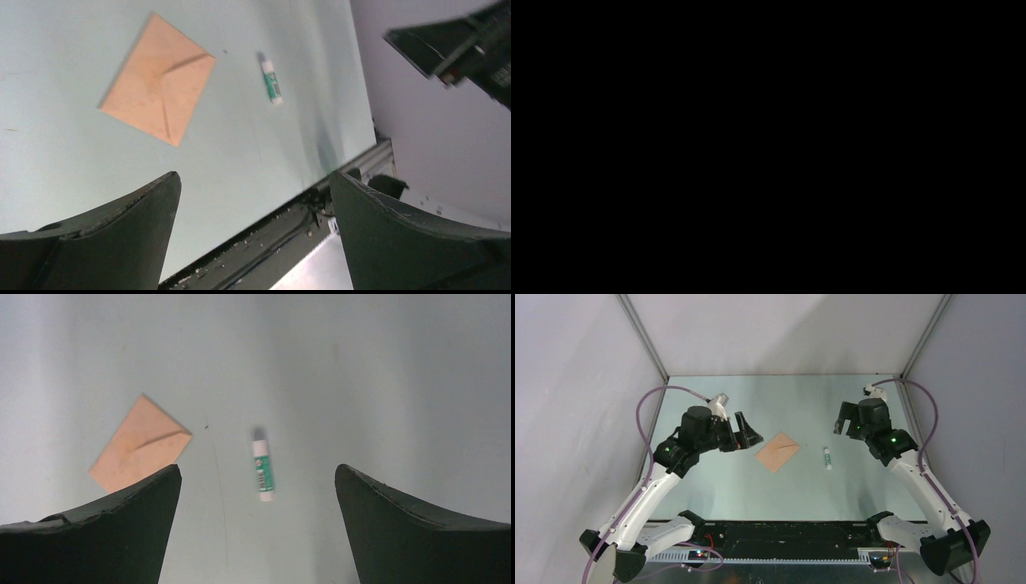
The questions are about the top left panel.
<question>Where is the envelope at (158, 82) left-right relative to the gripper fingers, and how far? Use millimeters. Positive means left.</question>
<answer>+143</answer>
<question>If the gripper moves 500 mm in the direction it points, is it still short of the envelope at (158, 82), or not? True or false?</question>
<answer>false</answer>
